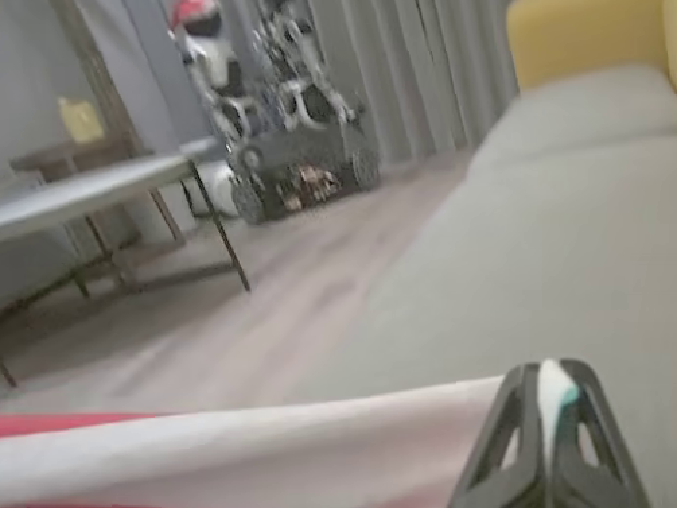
Q: How far off is pixel <164, 329> from whoever took this picture, in centimeters? Just the number.
A: 233
Q: Where along the depth axis is pixel <364, 100>, counting from the camera, in centimeters? Just the number.
A: 382
Q: Along the viewing direction, how far away is pixel <343, 256>, in centimeters? Just the number.
A: 249
Q: i need the depth for pixel <3, 387>
(Unit: centimeters) Just the number.
A: 231
Q: At what distance from the camera does pixel <221, 57> appear, in centimeters? Just the number.
A: 375
Q: What's the depth to pixel <580, 305>, in centimeters? Just the number.
A: 67
Q: Range to pixel <80, 58>, in centimeters? Just the number.
A: 354
Q: For the log: distance between pixel <3, 387> and pixel <221, 57>, in centimeters? Just the number.
A: 204
